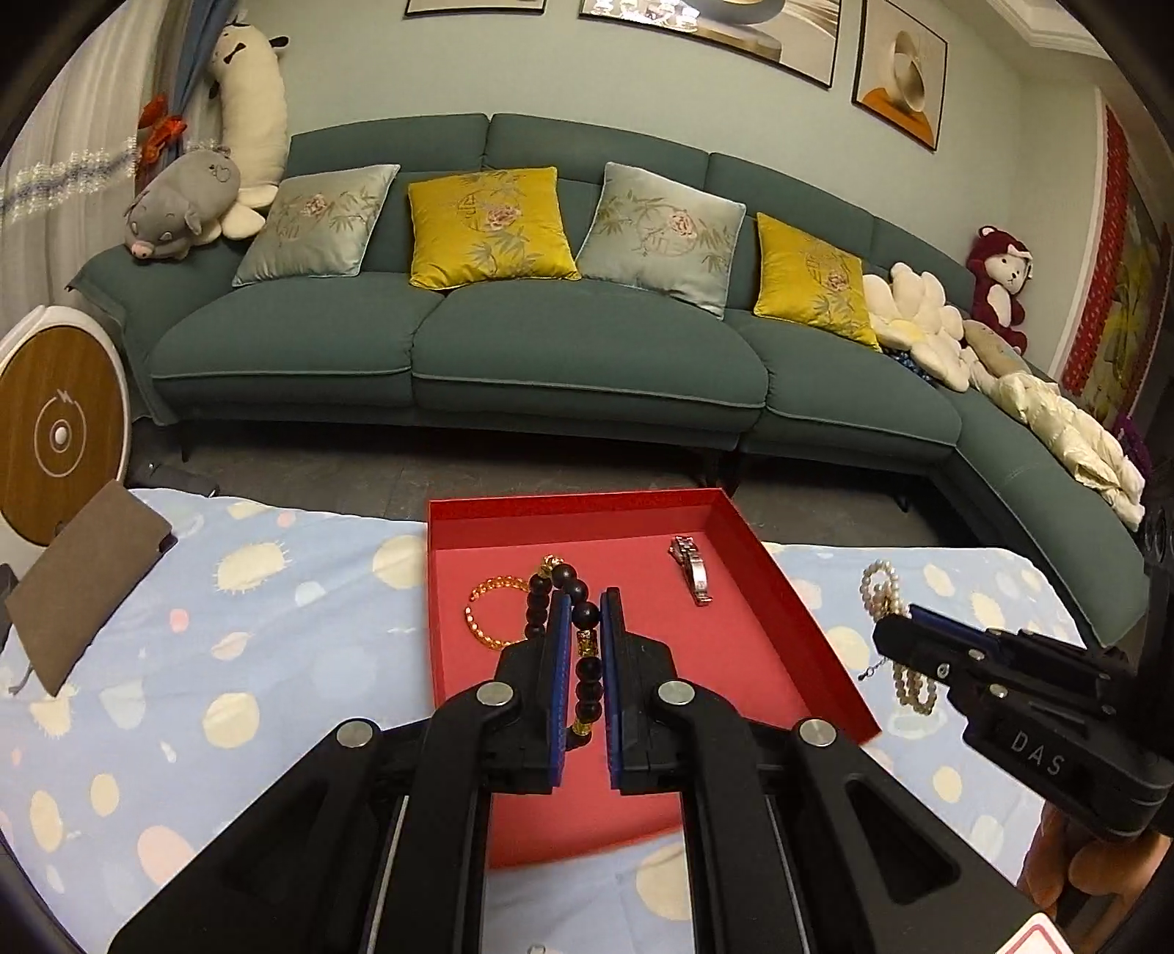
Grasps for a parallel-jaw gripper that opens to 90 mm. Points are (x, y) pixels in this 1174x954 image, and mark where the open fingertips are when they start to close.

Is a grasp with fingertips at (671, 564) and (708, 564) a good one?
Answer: Yes

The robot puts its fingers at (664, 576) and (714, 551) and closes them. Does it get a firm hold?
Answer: No

